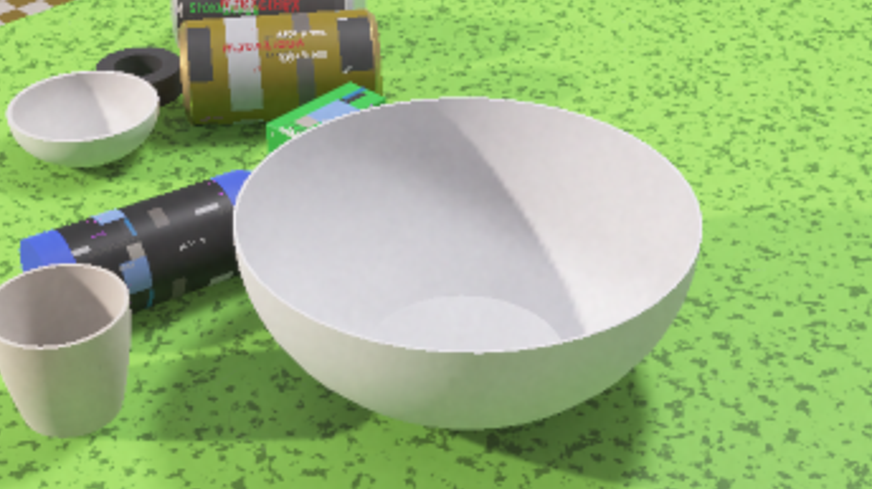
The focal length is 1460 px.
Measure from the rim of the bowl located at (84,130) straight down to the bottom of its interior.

3.1 cm

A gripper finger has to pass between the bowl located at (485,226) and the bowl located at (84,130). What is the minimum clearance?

15.9 cm

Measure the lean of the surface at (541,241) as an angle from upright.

46°

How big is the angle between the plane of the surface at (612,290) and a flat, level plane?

44°

